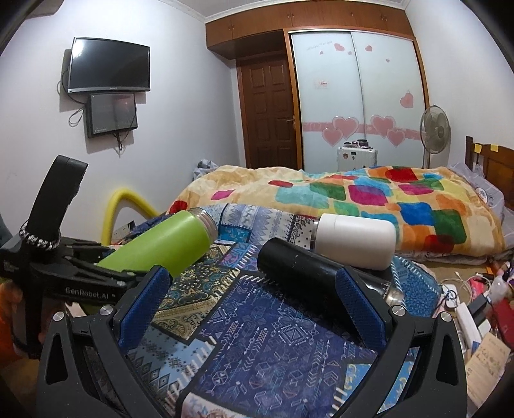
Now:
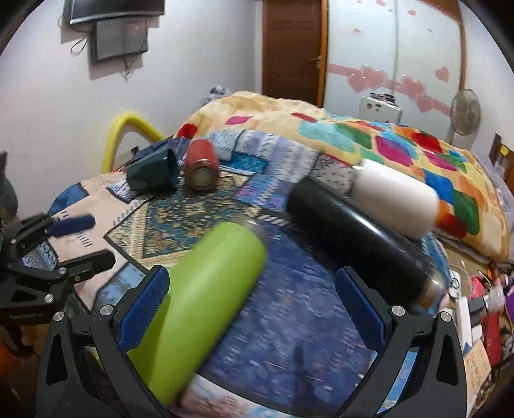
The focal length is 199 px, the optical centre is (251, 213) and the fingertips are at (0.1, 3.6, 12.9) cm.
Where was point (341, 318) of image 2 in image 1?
[312, 345]
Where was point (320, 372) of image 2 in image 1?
[297, 388]
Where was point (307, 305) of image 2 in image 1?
[282, 338]
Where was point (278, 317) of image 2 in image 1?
[257, 349]
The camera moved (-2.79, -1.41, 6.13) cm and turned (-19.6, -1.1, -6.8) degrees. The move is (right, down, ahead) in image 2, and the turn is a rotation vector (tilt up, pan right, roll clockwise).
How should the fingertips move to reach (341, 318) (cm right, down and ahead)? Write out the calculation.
Match in image 1: (312, 345)
Lens distortion: too large to triangulate
Estimated depth ≈ 15.7 cm
Right of the camera ≈ 8.7 cm
Down from the camera ≈ 10.1 cm
Offset = (right, down, depth) − fingertips = (8.7, 10.1, 15.7) − (0.1, 3.6, 12.9) = (8.6, 6.5, 2.8) cm
Between the fingers? no
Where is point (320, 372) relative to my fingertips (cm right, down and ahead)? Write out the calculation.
Match in image 1: (297, 388)
Lens distortion: too large to triangulate
Estimated depth ≈ 11.9 cm
Right of the camera ≈ 5.8 cm
Down from the camera ≈ 13.2 cm
Offset = (right, down, depth) − fingertips = (5.8, 13.2, 11.9) − (0.1, 3.6, 12.9) = (5.7, 9.6, -1.0) cm
Between the fingers? no
